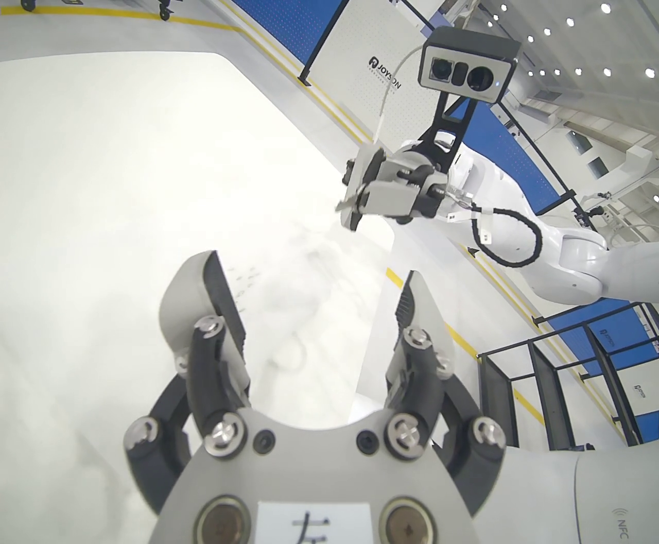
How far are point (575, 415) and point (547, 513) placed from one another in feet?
13.871

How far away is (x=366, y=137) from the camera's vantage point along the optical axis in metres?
2.670

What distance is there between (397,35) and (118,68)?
2.624 meters

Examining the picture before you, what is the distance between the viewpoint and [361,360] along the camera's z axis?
0.361 meters

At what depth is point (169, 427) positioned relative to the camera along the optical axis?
72mm

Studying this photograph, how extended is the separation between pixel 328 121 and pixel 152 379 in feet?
9.228

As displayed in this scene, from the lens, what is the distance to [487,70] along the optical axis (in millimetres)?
159

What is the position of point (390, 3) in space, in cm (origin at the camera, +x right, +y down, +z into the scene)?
(58.8, -225.2, 189.9)

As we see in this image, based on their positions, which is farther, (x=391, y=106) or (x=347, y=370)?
(x=391, y=106)

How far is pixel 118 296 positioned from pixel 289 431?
0.745ft

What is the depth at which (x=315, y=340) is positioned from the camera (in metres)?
0.322

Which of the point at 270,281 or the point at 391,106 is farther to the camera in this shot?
the point at 391,106

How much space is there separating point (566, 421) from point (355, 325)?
1950 millimetres

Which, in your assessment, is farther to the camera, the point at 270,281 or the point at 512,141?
the point at 512,141

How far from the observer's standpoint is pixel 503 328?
265.3 centimetres

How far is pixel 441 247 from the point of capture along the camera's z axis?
267.6cm

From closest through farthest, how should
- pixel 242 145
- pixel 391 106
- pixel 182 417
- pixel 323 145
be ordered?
pixel 182 417 < pixel 242 145 < pixel 323 145 < pixel 391 106

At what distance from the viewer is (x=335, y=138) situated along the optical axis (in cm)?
238.7

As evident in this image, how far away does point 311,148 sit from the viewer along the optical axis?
0.562 metres

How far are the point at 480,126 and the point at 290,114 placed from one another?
1.757 m

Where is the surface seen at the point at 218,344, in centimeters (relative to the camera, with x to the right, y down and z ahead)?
(-3.5, 2.5, 8.4)

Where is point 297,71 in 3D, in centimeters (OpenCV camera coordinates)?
(-23.8, -211.0, 250.9)

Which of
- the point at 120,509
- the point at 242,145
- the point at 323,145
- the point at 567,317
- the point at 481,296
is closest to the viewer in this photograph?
the point at 120,509
